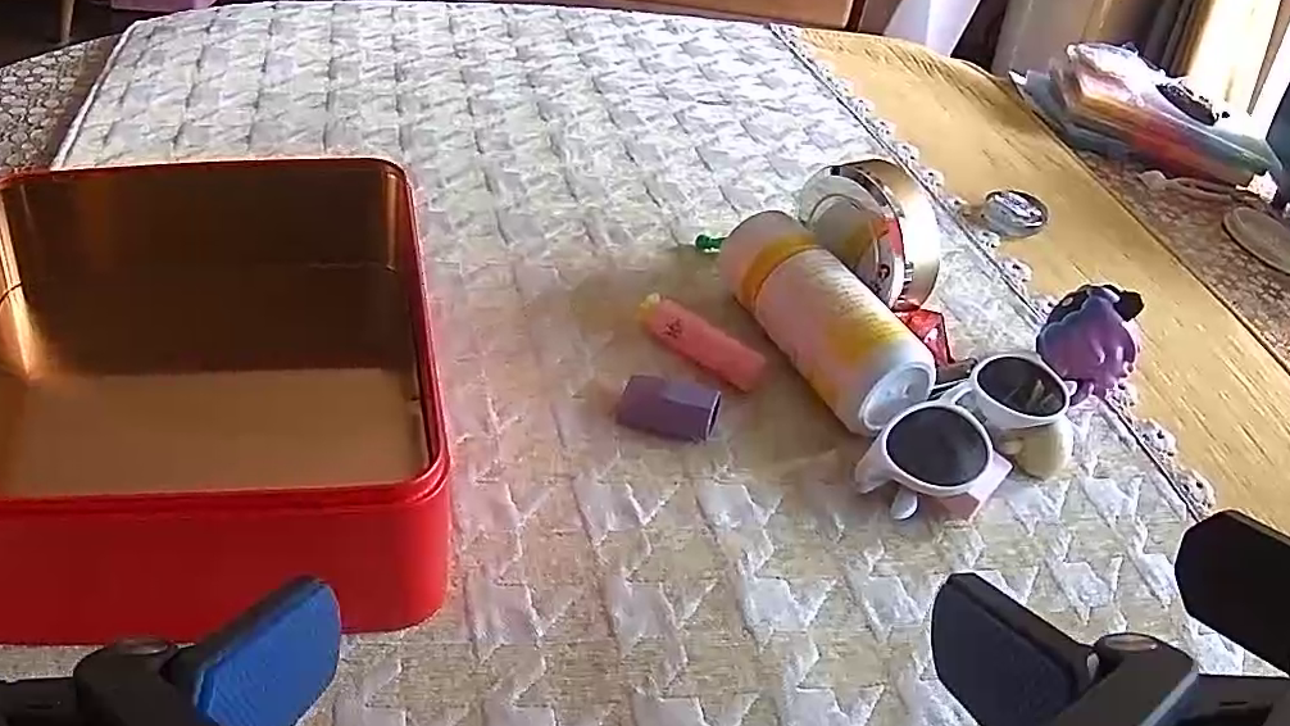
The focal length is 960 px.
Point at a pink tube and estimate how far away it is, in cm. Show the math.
Pixel: (664, 320)
Opposite edges: (640, 305), (762, 379)
Size in the image = √((762 - 640)² + (379 - 305)²) = 143 px
True size ≈ 6.1 cm
Distance = focal length · true size / size in the image = 960 · 6.1 / 143 = 41.0 cm
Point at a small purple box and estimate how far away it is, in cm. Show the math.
Pixel: (664, 407)
Opposite edges: (623, 394), (714, 418)
Size in the image = √((714 - 623)² + (418 - 394)²) = 94 px
True size ≈ 3.6 cm
Distance = focal length · true size / size in the image = 960 · 3.6 / 94 = 36.8 cm
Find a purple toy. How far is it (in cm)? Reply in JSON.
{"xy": [1093, 337], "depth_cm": 40.0}
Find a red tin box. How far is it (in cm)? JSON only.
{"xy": [159, 395], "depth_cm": 33.4}
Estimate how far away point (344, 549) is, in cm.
24.9
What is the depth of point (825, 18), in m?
1.80
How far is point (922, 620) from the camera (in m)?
0.31
